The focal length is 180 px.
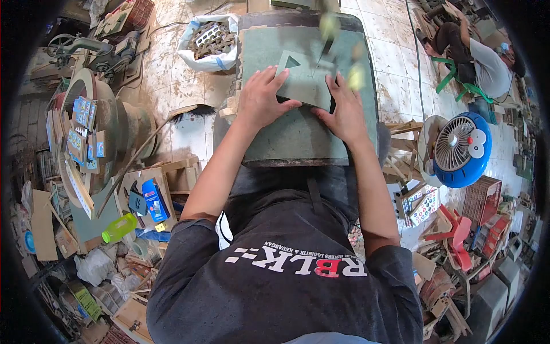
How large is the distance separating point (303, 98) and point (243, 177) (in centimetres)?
26.2

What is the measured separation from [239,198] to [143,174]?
21.21 inches

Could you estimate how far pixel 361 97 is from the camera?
0.371 m

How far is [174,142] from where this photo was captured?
1.102 m

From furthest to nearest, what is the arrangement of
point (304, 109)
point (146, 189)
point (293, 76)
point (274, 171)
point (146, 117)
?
point (146, 117) → point (146, 189) → point (274, 171) → point (304, 109) → point (293, 76)

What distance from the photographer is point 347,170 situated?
1.585 ft

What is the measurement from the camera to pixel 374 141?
1.311 feet

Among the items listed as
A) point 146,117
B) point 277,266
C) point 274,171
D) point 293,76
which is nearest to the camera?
point 277,266

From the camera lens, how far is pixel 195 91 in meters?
1.019

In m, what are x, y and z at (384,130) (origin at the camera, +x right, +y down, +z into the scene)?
(0.343, -0.145, 0.483)

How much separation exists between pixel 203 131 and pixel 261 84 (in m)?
0.894

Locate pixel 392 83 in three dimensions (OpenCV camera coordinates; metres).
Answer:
(0.833, -0.667, 0.955)

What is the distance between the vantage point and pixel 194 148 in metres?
1.106

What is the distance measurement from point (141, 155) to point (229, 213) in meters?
1.082

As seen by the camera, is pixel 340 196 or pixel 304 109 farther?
pixel 340 196

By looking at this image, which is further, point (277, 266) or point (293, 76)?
point (293, 76)

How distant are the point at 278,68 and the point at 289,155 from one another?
0.210 m

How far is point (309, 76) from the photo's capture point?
356 millimetres

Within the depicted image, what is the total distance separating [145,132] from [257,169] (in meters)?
1.027

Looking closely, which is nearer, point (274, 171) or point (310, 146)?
point (310, 146)

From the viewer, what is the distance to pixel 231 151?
0.354 meters

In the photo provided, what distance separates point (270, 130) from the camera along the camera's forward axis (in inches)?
16.09

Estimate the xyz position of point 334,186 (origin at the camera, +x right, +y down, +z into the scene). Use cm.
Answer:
(15.9, 3.1, 47.8)
